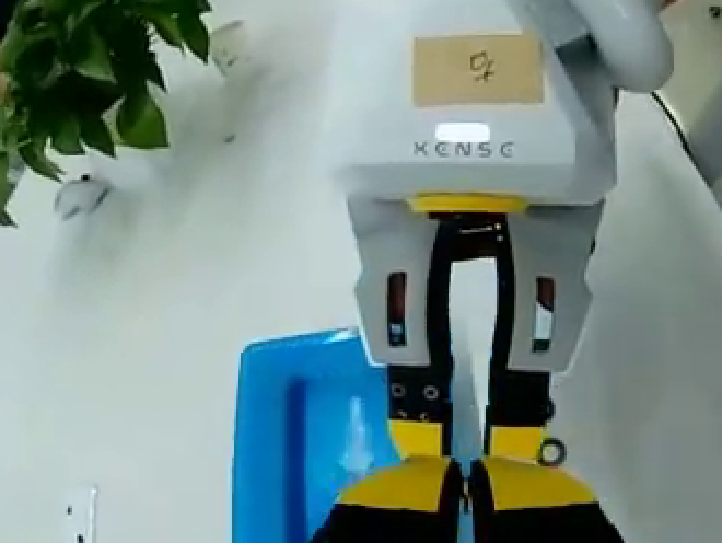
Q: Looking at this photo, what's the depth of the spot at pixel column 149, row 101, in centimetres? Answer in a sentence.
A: From the viewpoint of this photo, the spot at pixel column 149, row 101 is 44.2cm away.
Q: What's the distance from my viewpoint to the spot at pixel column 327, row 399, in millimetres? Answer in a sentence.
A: Relative to the camera, the spot at pixel column 327, row 399 sits at a depth of 316mm.
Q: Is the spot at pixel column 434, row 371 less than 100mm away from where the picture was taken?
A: no
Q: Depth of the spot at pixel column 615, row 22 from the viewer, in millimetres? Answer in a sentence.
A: Seen from the camera, the spot at pixel column 615, row 22 lies at a depth of 69mm.
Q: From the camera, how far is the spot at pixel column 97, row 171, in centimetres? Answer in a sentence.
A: The camera sees the spot at pixel column 97, row 171 at a depth of 58.9cm.
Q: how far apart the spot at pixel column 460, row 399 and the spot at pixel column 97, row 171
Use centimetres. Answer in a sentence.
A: Going straight from the spot at pixel column 460, row 399 to the spot at pixel column 97, row 171 covers 59.1cm.
